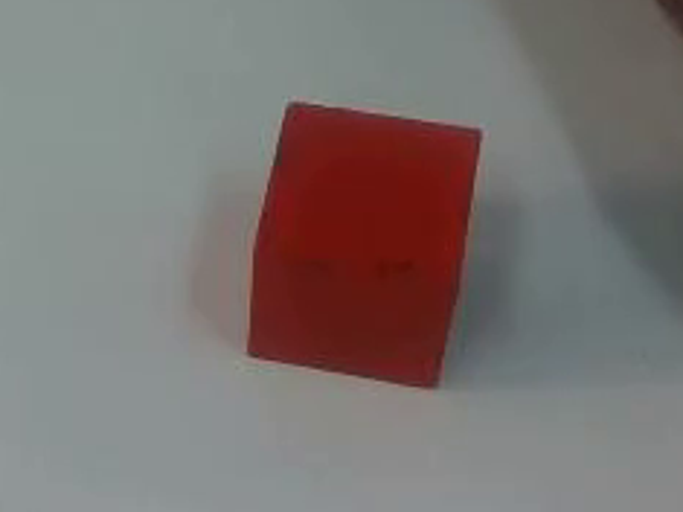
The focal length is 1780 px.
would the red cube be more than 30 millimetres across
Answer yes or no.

yes

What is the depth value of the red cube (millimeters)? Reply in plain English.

Approximately 423 millimetres.

